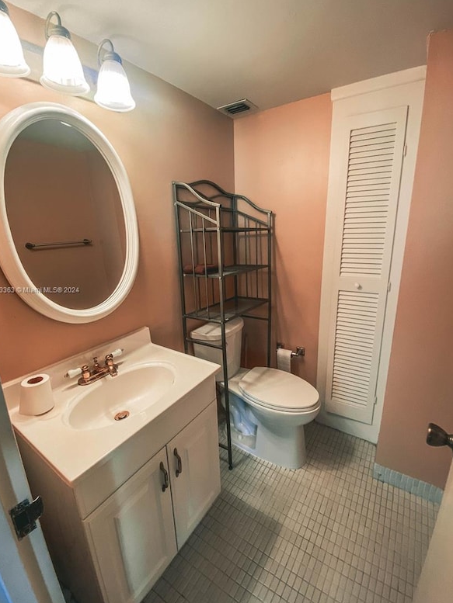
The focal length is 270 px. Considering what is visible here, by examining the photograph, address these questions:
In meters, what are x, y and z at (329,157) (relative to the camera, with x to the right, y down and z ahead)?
(0.63, -0.88, 1.59)

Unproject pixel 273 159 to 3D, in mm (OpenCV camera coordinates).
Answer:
(320, -965, 1767)

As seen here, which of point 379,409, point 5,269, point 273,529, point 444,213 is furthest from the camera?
point 379,409

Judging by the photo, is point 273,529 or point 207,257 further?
point 207,257

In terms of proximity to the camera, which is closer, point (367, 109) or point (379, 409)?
point (367, 109)

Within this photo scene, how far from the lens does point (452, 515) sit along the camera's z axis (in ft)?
2.07

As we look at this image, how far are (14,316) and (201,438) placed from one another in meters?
0.89

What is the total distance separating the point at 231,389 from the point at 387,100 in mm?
1848

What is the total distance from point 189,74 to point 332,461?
2332 mm

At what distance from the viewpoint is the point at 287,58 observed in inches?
46.9

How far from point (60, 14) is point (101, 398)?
145 centimetres

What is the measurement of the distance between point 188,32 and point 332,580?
2.29 meters

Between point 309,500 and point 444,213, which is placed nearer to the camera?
point 444,213

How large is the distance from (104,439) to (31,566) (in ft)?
0.98

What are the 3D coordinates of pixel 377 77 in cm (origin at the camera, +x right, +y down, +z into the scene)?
(79, -119, 136)

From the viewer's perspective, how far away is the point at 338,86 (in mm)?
1454

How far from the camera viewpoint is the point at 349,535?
1.31m

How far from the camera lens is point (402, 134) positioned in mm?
1377

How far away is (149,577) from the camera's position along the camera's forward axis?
1.04 m

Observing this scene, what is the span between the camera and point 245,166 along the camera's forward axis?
1.90 m

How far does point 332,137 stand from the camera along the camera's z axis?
1548 mm

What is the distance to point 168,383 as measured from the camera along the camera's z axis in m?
1.22

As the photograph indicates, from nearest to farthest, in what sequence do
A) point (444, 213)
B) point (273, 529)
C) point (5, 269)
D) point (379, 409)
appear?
point (5, 269), point (444, 213), point (273, 529), point (379, 409)
